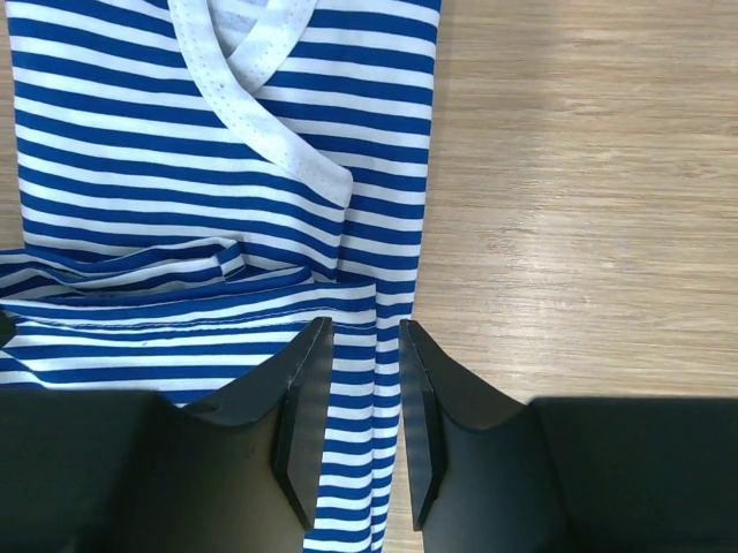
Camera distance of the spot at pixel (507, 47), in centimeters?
15.7 cm

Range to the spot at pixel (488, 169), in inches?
6.6 in

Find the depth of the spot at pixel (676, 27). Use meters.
0.152 m

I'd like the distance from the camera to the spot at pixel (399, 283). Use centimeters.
16.9 cm

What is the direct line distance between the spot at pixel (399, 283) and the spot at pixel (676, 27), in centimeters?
12.9 cm

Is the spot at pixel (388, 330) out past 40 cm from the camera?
No

